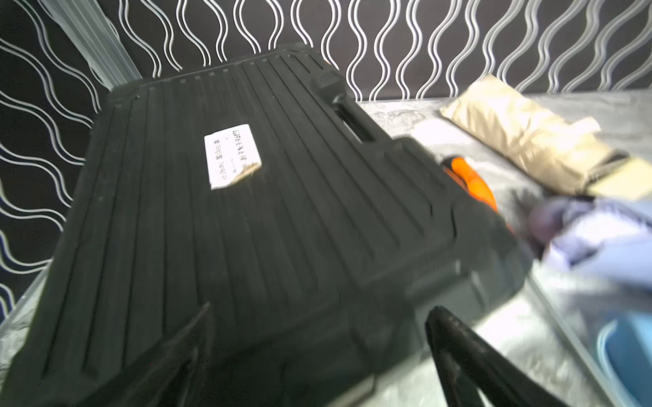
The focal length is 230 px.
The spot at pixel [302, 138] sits 19.3cm from the camera.
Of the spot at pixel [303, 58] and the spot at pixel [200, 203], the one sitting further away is the spot at pixel [303, 58].
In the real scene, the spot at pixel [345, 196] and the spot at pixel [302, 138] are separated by 6.8cm, point to point.
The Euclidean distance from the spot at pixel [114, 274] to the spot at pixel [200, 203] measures 5.7cm.
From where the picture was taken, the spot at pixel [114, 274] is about 12.7cm away.
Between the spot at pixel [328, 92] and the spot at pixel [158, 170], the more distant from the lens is the spot at pixel [328, 92].
